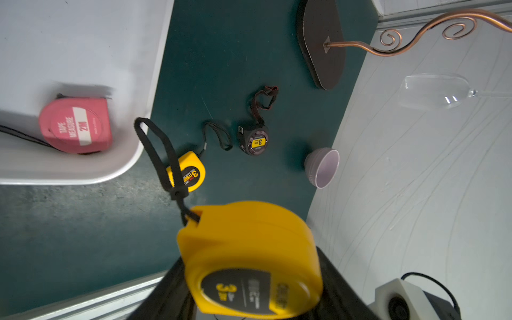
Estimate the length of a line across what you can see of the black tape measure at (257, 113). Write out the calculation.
Physical span: about 12.5 cm
Endpoints: (249, 154), (262, 88)
Span in the image = sqrt((262 - 249)^2 + (154 - 88)^2) = 67 px
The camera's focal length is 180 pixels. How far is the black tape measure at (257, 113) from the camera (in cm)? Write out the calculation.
Depth = focal length * physical span / span in the image = 180 * 12.5 / 67 = 33.6 cm
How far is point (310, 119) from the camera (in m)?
0.490
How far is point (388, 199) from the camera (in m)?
0.534
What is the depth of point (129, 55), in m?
0.221
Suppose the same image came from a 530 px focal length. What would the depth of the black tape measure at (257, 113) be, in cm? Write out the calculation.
Depth = focal length * physical span / span in the image = 530 * 12.5 / 67 = 98.9 cm
